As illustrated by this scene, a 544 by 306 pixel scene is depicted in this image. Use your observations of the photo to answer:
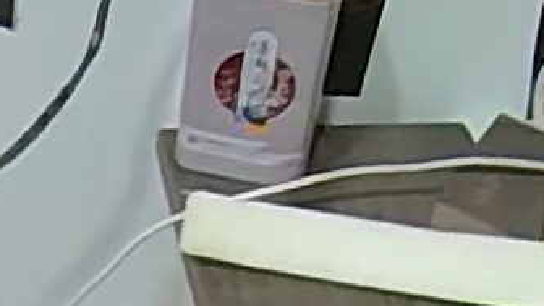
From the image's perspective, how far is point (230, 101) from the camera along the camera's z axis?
1.928ft

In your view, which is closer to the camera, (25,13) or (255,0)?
(255,0)

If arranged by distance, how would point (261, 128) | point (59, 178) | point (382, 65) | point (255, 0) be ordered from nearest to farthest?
point (255, 0), point (261, 128), point (382, 65), point (59, 178)

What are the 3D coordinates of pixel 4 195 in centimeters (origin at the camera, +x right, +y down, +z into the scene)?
(-18.6, 2.9, 77.8)

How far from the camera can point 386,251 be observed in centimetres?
55.2

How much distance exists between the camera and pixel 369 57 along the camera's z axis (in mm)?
667

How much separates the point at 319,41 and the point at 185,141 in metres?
0.102

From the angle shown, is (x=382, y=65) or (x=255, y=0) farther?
(x=382, y=65)

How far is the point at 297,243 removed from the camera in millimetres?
551

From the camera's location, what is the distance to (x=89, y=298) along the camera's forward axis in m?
0.720

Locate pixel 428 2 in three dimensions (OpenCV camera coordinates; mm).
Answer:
(88, -85, 654)

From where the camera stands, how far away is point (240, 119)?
0.592 meters

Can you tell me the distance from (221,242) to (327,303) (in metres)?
0.059

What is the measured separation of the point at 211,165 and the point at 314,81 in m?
0.081

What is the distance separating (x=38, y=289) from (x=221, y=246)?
31.4 cm

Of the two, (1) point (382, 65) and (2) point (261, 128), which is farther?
(1) point (382, 65)

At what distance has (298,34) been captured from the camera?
54.7 cm

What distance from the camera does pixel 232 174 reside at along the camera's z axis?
24.01 inches

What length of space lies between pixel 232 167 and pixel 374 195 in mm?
77

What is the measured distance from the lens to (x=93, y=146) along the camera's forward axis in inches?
28.82

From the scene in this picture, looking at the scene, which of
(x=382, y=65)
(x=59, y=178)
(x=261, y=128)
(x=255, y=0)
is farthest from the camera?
(x=59, y=178)

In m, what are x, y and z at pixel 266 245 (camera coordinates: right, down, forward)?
(-0.003, 0.045, 0.549)
